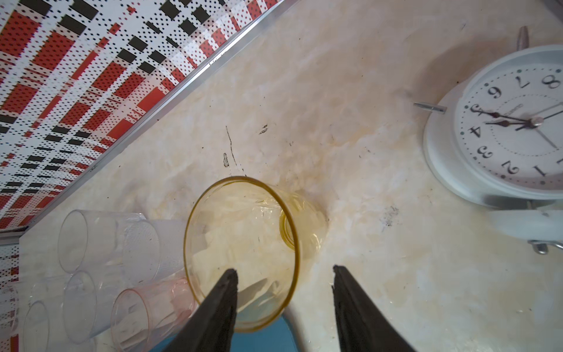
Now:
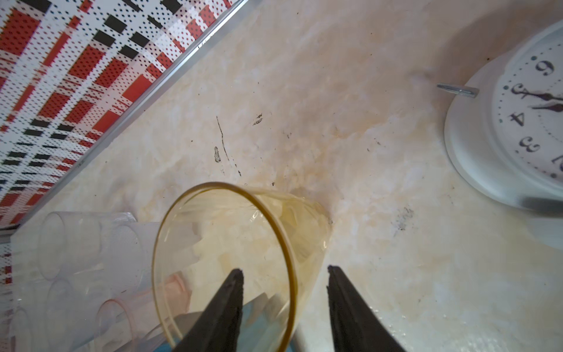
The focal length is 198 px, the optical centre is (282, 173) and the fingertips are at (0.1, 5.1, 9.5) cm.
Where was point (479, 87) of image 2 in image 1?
[447, 105]
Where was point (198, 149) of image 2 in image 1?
[209, 155]
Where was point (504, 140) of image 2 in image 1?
[464, 148]
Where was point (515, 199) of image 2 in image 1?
[479, 197]
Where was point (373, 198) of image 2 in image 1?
[364, 198]
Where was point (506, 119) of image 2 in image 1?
[466, 131]
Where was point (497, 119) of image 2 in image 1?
[459, 132]
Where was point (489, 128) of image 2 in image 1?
[453, 138]
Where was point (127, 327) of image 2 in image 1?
[144, 313]
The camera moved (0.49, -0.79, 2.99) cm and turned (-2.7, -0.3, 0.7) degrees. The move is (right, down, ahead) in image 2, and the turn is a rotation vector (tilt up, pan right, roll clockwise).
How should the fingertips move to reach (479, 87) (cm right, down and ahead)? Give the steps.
In image 1: (447, 105)
Lens distortion: small
Corrected for the turn = (447, 105) rotated by (2.7, 0.3, -0.7) degrees = (451, 92)
Disparity in x = 451 - 479 = -28 px
Pixels from centre = 451 - 282 = 169 px
Depth = (focal length * move right - pixels from centre * move ahead) / disparity = (198 * 0.49 - 169 * 2.99) / (-28) = (97.02 - 505.31) / (-28) = -408.29 / (-28) = 14.6 cm
Right of the camera ~ 14.6 cm
Down from the camera ~ -6.0 cm
Offset = (right, down, depth) - fingertips = (14.6, -6.0, 14.6) - (0.1, 5.1, 9.5) = (14.5, -11.1, 5.1) cm
If I closed now, would that point be between the fingertips? no
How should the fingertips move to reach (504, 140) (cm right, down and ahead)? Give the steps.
In image 1: (464, 148)
Lens distortion: small
Corrected for the turn = (464, 148) rotated by (2.7, 0.3, -0.7) degrees = (467, 136)
Disparity in x = 467 - 504 = -37 px
Pixels from centre = 467 - 282 = 185 px
Depth = (focal length * move right - pixels from centre * move ahead) / disparity = (198 * 0.49 - 185 * 2.99) / (-37) = (97.02 - 553.15) / (-37) = -456.13 / (-37) = 12.3 cm
Right of the camera ~ 13.9 cm
Down from the camera ~ -1.9 cm
Offset = (right, down, depth) - fingertips = (13.9, -1.9, 12.3) - (0.1, 5.1, 9.5) = (13.8, -7.0, 2.8) cm
If I closed now, would that point be between the fingertips? no
